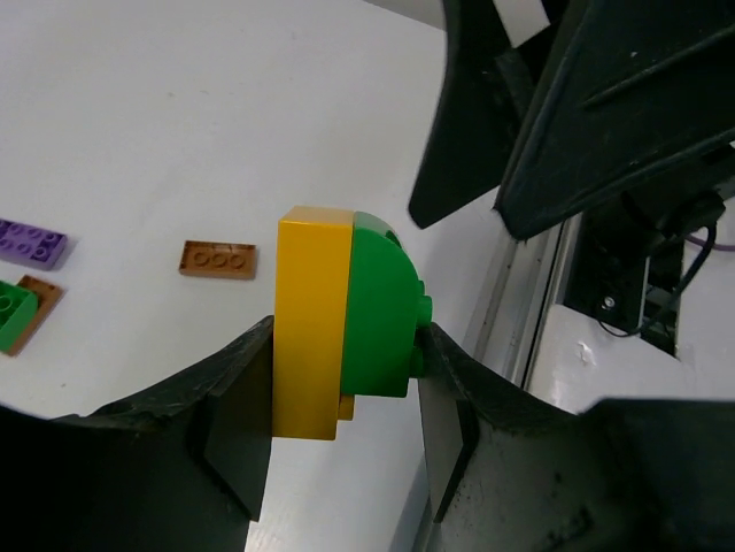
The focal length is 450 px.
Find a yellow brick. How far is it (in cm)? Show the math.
Pixel: (315, 236)
Opposite edges: (274, 320), (343, 325)
Span in pixels = √((343 - 274)² + (325 - 320)²) = 69 px
Actual span ≈ 1.9 cm
Depth = focal length · actual span / span in pixels = 450 · 1.9 / 69 = 12.4 cm
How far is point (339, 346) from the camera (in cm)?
12.2
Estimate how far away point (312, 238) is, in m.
0.115
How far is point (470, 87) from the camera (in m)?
0.189
